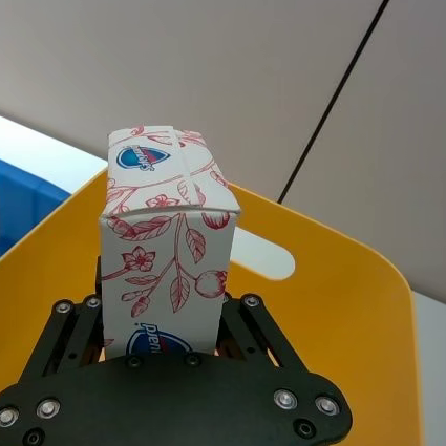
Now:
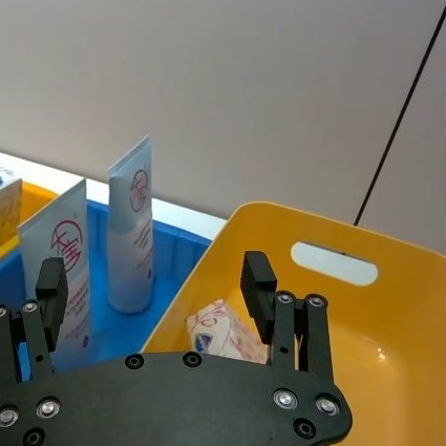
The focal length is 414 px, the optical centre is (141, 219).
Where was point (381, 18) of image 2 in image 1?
out of view
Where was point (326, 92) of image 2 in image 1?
[268, 3]
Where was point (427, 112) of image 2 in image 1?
[398, 44]
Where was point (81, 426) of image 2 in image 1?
on the gripper
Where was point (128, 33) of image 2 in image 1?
out of view
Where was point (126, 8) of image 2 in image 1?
out of view
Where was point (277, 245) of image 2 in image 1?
hidden
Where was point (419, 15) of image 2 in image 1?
out of view
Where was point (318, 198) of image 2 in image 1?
[246, 154]
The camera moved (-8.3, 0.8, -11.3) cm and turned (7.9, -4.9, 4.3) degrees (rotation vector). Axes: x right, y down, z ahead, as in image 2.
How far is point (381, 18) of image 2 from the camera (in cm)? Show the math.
Match in image 1: out of view, so can't triangulate
Estimated depth ≈ 36.4 cm
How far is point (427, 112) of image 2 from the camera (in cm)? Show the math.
Match in image 1: (398, 44)
Lens distortion: small
Without the rotation = (398, 44) rotated by (-7.9, 4.9, -4.3) degrees = (423, 80)
Shift in y = 80 - 112 = -32 px
Pixels from centre = 80 - 219 = -139 px
Depth = (focal length × move down - pixels from centre × move ahead) / shift = (414 × 0.8 - (-139) × (-11.3)) / (-32) = (331.2 - 1570.7) / (-32) = -1239.5 / (-32) = 38.7 cm
